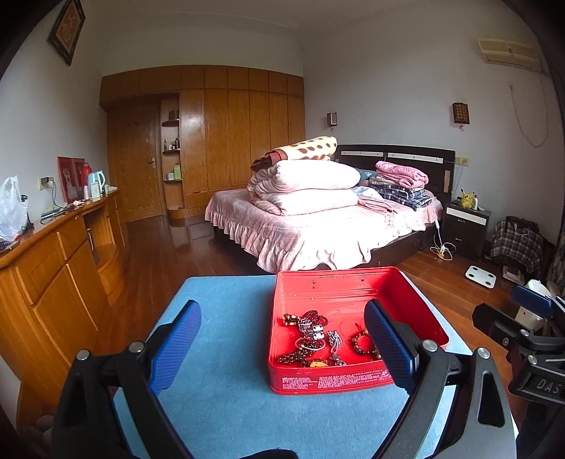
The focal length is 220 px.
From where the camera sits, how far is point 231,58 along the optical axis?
8.614ft

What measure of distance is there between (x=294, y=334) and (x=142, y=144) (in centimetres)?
388.4

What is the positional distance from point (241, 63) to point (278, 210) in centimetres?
331.4

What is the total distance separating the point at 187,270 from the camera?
169.2 centimetres

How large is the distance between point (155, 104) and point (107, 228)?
2.646 metres

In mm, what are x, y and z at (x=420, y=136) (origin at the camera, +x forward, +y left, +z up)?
(2003, -1655, 1253)

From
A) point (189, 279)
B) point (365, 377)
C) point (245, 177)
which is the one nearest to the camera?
point (365, 377)

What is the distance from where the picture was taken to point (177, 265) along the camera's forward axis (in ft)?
5.833

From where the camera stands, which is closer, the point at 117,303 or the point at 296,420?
the point at 296,420

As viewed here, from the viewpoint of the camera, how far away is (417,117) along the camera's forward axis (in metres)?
1.941

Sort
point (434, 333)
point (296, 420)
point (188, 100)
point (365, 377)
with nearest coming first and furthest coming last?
point (296, 420), point (365, 377), point (434, 333), point (188, 100)

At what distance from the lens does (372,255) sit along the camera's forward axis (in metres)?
1.281

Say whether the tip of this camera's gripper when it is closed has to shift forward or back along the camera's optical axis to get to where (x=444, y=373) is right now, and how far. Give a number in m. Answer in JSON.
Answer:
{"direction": "back", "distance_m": 0.083}

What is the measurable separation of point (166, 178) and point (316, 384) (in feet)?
11.758

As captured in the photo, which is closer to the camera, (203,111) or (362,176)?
(362,176)

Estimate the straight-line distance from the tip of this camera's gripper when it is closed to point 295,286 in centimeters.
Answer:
30.4

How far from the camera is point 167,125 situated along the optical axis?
9.032 feet

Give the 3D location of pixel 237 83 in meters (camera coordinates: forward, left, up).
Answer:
(2.848, 0.754, 2.612)

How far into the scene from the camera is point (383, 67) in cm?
203.7

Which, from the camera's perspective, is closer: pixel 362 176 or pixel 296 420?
pixel 296 420

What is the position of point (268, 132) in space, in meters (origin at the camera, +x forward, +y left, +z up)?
(3.418, 0.248, 1.866)

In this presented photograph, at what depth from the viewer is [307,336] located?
307 mm

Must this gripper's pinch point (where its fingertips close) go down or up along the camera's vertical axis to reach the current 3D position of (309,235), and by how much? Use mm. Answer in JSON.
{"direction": "up", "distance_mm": 58}

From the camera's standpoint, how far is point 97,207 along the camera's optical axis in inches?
40.62

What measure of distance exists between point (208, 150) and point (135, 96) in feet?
5.205

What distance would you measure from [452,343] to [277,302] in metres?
0.337

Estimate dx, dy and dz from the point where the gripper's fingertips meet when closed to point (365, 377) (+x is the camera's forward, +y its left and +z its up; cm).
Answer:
(8.5, -10.3, -13.5)
